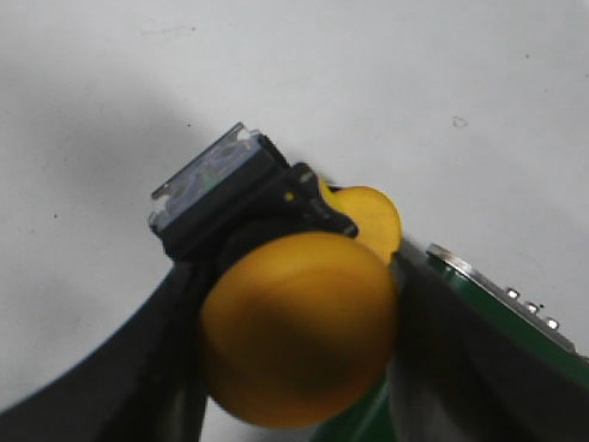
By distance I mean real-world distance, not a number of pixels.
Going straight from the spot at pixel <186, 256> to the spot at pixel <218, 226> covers 1.0 centimetres.
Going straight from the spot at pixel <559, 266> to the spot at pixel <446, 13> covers 16.2 centimetres.
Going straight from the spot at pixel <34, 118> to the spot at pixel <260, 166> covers 16.8 centimetres.
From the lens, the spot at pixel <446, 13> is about 30.2 centimetres away.
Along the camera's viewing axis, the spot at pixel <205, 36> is 27.0 centimetres out.
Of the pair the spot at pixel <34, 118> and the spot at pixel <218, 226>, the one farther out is the spot at pixel <34, 118>.
